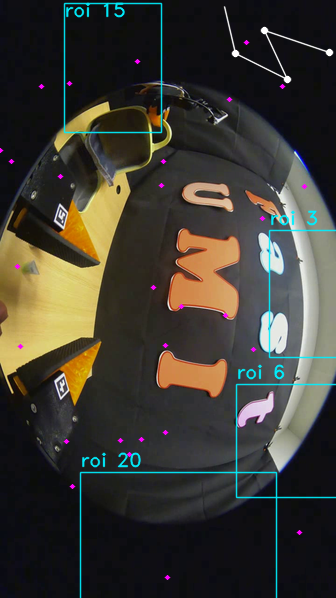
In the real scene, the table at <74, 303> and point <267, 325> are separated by 94.2 cm, point to point.
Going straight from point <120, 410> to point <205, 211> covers 109.7 cm.
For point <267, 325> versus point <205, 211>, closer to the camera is point <267, 325>.
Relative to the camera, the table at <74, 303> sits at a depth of 49.2 cm.
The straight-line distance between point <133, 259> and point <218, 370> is 63.7 cm.
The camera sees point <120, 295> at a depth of 64.0 cm.
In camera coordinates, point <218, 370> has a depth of 52.0 cm.
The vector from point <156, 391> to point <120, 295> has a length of 45.0 cm.
